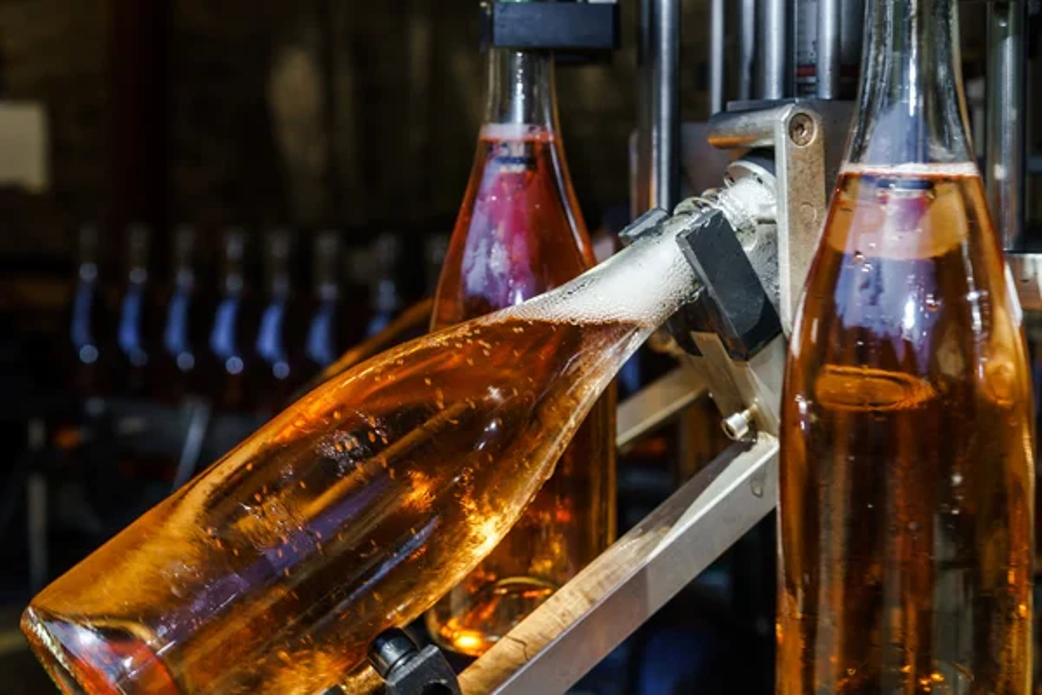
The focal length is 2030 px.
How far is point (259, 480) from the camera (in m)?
0.783
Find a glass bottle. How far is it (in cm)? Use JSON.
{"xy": [506, 273], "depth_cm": 96.2}
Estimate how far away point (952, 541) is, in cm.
75.5
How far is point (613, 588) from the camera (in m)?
0.824
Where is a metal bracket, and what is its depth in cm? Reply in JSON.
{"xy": [794, 174], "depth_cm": 80.2}
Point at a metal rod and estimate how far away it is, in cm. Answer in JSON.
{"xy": [657, 403], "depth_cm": 107.3}
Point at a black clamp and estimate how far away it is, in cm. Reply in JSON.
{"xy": [718, 285], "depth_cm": 80.0}
